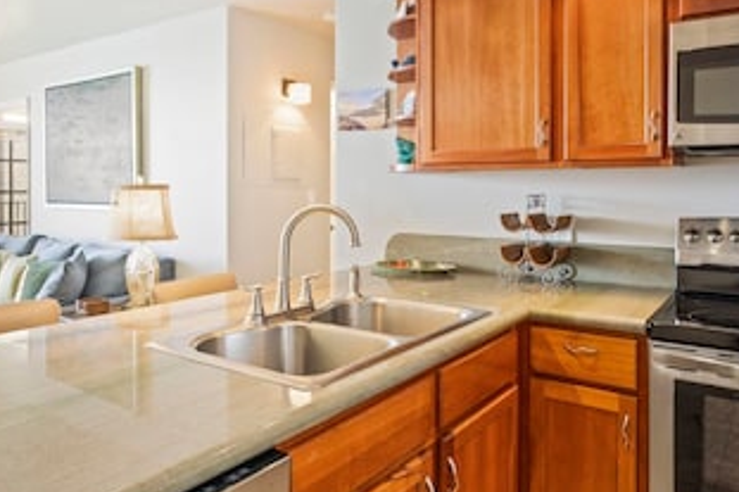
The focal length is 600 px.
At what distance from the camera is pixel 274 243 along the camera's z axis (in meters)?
4.50

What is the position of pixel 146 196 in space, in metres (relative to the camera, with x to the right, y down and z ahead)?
(-1.22, -0.29, 3.31)

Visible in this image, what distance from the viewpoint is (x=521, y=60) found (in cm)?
216

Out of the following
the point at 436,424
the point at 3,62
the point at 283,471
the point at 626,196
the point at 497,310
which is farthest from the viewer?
the point at 3,62

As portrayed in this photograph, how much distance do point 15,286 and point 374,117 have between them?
9.63 ft

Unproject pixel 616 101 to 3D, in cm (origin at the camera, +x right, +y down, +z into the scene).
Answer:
(86, -51, 200)

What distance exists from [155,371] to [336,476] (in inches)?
16.5

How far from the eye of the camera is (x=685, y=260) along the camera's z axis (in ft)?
6.73

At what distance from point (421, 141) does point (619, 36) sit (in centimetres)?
84

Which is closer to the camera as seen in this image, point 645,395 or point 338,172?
point 645,395

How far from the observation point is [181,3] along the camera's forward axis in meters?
3.93

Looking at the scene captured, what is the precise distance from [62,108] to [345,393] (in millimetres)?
4987

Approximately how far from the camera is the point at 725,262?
198 cm

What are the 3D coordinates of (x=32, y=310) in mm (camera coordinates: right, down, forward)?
(-980, 177, 1808)

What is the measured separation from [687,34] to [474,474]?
1.49m

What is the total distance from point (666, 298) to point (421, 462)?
1125 millimetres

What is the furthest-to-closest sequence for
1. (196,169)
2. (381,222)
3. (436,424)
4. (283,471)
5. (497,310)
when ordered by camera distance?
1. (196,169)
2. (381,222)
3. (497,310)
4. (436,424)
5. (283,471)

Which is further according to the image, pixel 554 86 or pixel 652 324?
pixel 554 86

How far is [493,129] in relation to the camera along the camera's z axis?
2.25m

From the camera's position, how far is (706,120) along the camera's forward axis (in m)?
1.83

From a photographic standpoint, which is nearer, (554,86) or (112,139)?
(554,86)

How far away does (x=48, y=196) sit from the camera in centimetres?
535

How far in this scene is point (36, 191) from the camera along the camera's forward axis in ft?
18.1
